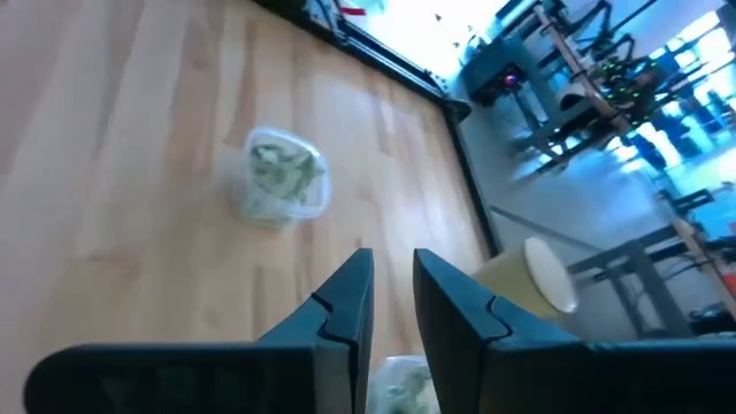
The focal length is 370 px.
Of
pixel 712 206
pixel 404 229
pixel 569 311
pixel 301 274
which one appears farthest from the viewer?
pixel 712 206

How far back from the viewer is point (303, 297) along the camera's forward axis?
0.353m

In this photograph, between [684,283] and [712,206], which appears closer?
[684,283]

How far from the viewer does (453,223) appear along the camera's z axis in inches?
23.27

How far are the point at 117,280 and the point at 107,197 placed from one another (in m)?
0.067

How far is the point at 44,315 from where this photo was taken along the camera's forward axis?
229 millimetres

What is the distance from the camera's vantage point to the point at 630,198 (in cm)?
373.1

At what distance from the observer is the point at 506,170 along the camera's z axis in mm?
3308

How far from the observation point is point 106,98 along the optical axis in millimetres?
325

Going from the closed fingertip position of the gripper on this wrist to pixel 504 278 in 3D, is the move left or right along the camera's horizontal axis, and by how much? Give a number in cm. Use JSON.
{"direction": "right", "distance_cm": 15.2}

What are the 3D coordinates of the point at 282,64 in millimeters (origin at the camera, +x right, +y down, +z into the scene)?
(-116, -191, 513)

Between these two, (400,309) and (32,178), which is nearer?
(32,178)

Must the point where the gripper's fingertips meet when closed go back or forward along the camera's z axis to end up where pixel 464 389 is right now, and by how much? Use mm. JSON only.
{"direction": "back", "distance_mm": 37}

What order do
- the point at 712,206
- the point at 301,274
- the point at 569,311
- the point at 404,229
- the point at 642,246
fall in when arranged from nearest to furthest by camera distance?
the point at 301,274 < the point at 569,311 < the point at 404,229 < the point at 642,246 < the point at 712,206

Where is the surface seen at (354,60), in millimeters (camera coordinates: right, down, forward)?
(-21, -253, 657)

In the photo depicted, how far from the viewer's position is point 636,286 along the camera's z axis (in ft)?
8.972

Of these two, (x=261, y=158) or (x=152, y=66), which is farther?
(x=152, y=66)

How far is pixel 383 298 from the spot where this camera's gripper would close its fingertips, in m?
0.320

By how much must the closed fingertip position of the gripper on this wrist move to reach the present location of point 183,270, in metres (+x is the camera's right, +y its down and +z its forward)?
(-0.156, 0.034, 0.186)

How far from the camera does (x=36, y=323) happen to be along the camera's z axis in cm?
22.5

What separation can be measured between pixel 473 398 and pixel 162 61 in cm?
43.3

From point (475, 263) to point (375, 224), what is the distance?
19.7cm

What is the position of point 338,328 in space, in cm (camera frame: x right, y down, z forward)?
(-0.5, 2.1, 6.2)

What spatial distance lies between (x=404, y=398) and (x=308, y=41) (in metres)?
0.518

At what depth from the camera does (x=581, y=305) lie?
2768 mm

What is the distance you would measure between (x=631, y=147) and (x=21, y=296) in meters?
4.664
